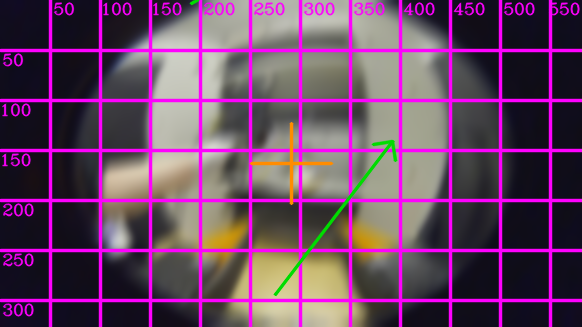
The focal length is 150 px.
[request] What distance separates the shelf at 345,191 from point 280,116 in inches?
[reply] 18.8 inches
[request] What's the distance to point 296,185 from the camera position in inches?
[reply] 16.5 inches
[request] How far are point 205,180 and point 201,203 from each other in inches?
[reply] 3.4 inches
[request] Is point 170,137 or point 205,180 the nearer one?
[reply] point 170,137
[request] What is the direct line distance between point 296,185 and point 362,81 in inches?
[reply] 18.3 inches
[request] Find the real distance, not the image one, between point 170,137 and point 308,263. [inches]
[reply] 25.4 inches
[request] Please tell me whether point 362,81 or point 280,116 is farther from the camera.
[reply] point 280,116
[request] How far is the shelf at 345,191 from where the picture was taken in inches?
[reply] 15.1 inches
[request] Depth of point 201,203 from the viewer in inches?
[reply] 15.1 inches
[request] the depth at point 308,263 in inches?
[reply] 16.8 inches
